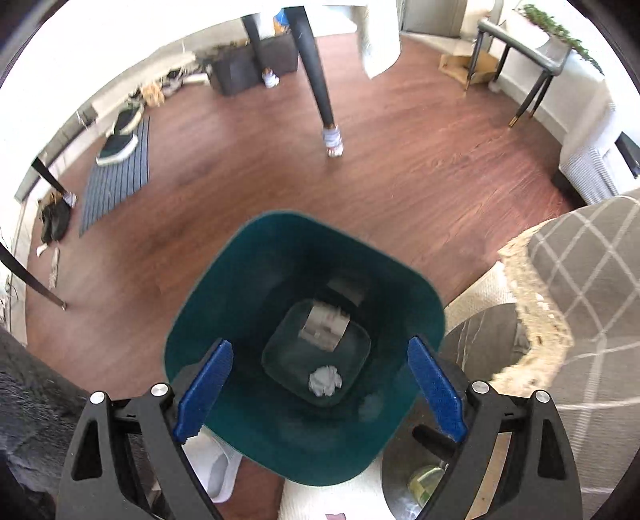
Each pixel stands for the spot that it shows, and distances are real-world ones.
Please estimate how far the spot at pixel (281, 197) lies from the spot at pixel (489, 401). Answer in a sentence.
The distance separating the spot at pixel (281, 197) and the spot at pixel (489, 401) is roughly 601mm.
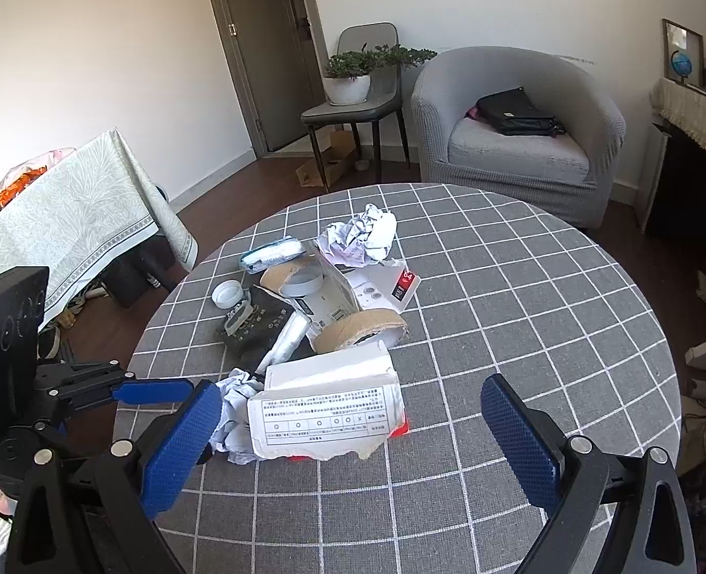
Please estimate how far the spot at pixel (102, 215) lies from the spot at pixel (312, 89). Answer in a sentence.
The distance separating the spot at pixel (102, 215) and the spot at pixel (312, 89) is roughly 2500mm.
